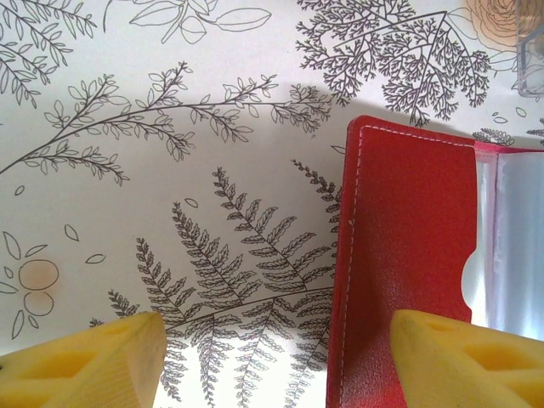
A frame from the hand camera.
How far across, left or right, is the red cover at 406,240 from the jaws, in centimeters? Right: 4.4 cm.
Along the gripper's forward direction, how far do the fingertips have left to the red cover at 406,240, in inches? 1.2 in.
